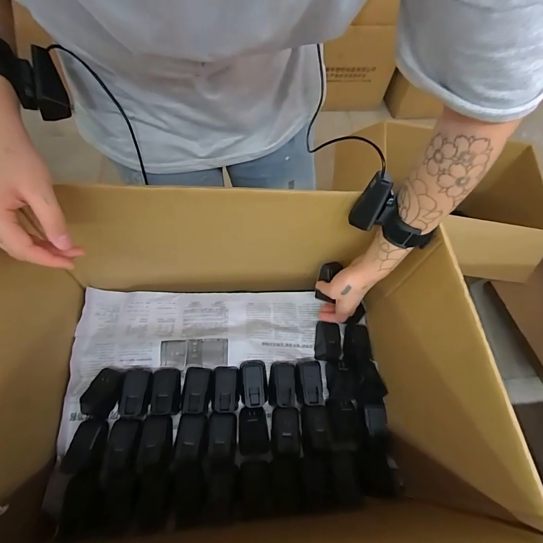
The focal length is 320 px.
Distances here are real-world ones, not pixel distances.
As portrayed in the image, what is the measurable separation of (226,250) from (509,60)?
475mm

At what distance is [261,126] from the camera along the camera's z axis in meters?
0.473

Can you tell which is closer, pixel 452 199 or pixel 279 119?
pixel 452 199

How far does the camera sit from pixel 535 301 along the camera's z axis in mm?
937

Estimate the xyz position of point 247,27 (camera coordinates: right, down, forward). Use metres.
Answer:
(-0.018, -0.185, 0.239)

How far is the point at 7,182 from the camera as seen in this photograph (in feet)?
0.907

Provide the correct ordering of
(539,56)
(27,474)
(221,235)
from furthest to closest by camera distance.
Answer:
(221,235), (27,474), (539,56)

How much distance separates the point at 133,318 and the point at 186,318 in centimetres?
9.1

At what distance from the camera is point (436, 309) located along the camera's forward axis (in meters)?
0.389

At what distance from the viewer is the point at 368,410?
1.634 ft

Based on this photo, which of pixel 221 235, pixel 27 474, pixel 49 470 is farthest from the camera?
pixel 221 235

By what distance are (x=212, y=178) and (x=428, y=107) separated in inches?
49.80

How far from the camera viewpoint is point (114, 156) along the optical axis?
1.520 feet

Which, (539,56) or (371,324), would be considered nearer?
(539,56)

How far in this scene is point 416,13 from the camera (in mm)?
257

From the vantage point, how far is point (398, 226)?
0.372m

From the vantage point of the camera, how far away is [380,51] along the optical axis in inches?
56.56

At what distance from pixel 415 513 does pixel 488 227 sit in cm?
99.2

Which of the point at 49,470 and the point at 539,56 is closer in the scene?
the point at 539,56

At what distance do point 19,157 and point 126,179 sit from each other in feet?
0.741

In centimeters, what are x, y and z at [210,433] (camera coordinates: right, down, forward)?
(-8.9, 23.8, 47.5)

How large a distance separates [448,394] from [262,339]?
0.290m

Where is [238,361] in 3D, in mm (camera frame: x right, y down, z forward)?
(-55, 151, 537)
